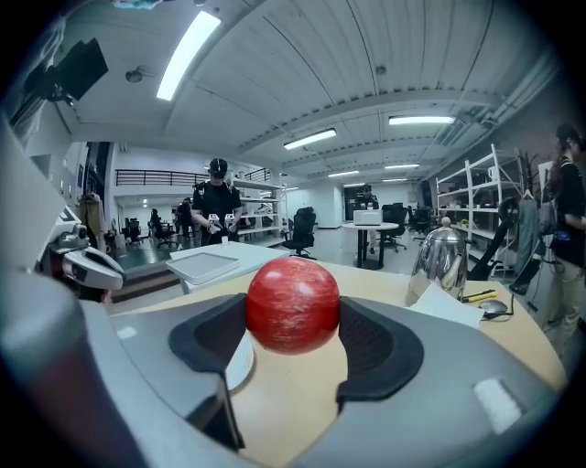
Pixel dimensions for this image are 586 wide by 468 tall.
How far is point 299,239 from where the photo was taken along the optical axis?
2.824 m

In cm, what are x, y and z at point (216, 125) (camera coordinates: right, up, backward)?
(-152.8, 207.1, -216.6)

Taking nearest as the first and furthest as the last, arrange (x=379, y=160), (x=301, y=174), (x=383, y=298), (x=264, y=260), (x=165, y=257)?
(x=383, y=298), (x=264, y=260), (x=165, y=257), (x=379, y=160), (x=301, y=174)

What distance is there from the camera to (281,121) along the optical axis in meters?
2.342

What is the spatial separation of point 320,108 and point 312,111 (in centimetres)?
16.4

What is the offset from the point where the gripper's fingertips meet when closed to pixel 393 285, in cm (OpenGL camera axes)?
(34.8, -14.0, -28.5)

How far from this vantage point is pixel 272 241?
4.100m

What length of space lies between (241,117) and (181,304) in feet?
9.781

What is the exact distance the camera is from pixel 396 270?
1.953m

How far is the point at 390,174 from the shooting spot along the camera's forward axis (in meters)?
4.740

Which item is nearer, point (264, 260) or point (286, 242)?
point (264, 260)

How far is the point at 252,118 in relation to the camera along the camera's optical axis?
7.074 ft

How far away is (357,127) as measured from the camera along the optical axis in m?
2.533

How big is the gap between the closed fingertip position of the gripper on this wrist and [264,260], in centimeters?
67.9

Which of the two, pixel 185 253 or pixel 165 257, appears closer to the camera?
pixel 185 253

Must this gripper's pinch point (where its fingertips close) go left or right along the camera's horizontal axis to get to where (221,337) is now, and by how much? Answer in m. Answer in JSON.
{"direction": "left", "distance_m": 0.034}

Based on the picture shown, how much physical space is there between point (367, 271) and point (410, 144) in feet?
14.029

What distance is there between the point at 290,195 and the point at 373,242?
14.575ft

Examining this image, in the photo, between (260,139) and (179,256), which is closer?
(179,256)

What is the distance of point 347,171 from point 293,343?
5.890 metres

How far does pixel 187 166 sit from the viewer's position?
6309 mm

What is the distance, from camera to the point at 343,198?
567.1cm

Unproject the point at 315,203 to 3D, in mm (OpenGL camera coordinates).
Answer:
(969, 1135, -5926)

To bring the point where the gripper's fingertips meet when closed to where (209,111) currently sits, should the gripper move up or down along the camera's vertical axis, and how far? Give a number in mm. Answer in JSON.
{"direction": "up", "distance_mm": 2072}

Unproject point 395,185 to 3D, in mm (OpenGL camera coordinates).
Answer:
(4159, 1809, -4764)

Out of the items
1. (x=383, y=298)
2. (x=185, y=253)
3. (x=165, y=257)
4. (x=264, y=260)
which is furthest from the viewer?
(x=165, y=257)

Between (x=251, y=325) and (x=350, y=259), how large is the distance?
3.000 m
